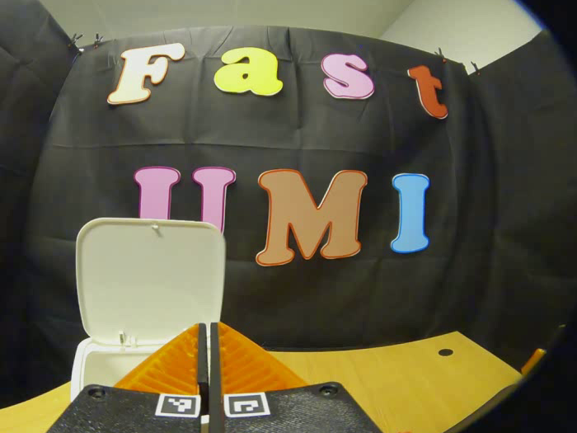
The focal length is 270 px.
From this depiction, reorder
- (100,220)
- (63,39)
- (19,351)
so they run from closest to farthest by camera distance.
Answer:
1. (100,220)
2. (19,351)
3. (63,39)

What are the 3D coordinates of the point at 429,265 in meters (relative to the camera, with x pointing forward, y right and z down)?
(0.800, 0.504, 0.194)

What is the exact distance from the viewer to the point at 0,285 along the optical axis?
0.391 metres

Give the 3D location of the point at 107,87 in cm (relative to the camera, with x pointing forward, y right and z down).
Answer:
(67.3, -63.0, -55.0)

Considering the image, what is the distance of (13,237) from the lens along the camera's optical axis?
473mm

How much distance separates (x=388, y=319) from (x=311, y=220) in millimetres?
484

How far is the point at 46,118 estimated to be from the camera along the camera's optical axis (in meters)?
0.570

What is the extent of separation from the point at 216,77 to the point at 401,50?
0.794 meters

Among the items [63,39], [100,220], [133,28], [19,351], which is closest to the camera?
[100,220]

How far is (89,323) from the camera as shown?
0.234 metres

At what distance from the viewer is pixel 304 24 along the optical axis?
136.2 cm

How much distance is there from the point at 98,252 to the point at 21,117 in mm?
742

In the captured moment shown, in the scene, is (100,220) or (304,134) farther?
(304,134)

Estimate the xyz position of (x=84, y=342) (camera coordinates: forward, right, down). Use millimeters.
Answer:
(226, -246, 202)

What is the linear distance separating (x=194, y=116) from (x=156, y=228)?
58.2cm

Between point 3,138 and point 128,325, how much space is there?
0.730 m

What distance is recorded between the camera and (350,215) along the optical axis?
2.470 ft

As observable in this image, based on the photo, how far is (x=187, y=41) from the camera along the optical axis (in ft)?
2.427

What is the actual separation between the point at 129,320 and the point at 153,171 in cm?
54.9

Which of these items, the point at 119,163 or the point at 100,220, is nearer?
the point at 100,220

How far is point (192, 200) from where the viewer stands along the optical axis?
2.241ft

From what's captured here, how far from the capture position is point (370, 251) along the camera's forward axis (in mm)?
772

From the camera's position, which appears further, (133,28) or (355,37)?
(133,28)
